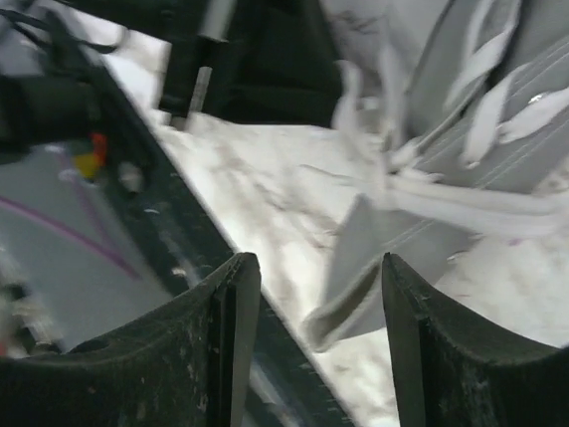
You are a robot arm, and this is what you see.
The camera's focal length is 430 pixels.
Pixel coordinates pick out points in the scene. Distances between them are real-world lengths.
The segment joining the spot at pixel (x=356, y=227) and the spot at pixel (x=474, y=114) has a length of 3.8 inches.
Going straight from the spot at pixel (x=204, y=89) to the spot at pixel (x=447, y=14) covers 4.3 inches.
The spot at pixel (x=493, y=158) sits 6.0 inches from the camera.
